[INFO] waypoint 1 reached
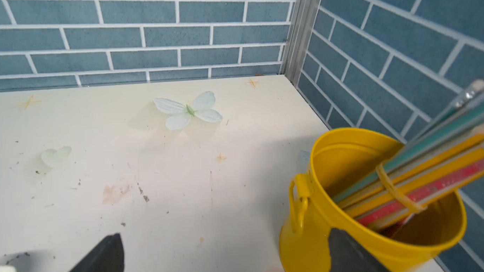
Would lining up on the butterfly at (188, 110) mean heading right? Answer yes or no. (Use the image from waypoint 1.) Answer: no
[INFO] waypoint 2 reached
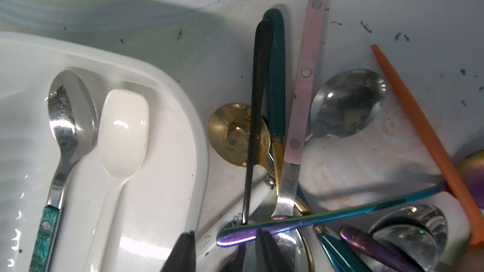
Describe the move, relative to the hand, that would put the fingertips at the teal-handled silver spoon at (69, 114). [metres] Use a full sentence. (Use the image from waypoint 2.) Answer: For the jaws to reach the teal-handled silver spoon at (69, 114), they need to travel 0.103 m to the left, 0.011 m up and 0.078 m forward.
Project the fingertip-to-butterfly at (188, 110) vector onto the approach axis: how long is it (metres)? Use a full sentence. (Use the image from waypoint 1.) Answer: The along-axis distance from the fingertips to the butterfly at (188, 110) works out to 0.289 m.
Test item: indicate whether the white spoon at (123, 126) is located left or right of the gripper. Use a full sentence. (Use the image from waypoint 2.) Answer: Aligning the TCP with the white spoon at (123, 126) requires a shift to the left.
